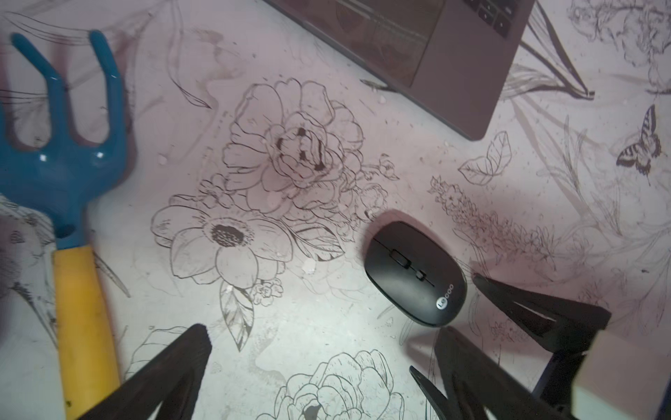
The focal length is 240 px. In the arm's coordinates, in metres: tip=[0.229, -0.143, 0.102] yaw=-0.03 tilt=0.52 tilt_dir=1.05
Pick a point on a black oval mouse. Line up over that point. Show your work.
Black oval mouse: at (416, 273)
Going straight down, the gripper lands at: (293, 272)
Offset right in the picture ≈ 0.093 m
Offset up in the picture ≈ 0.000 m
Picture right, in the arm's axes = (cos(yaw), sin(yaw)) = (cos(-0.03), sin(-0.03)) = (1.000, -0.030)
Picture up, in the arm's axes = (-sin(yaw), cos(yaw)) = (0.030, 1.000)
Move = offset right × picture right + offset up × picture up = 0.093 × (1.000, -0.030) + 0.000 × (0.030, 1.000) = (0.093, -0.003) m
Target = tip + move = (0.229, -0.143) + (0.093, -0.003) = (0.322, -0.146) m
Length of the move = √(0.093² + (-0.003)²) = 0.093 m
Lined up to begin with (within 0.02 m)? 0.093 ≥ 0.02, so no
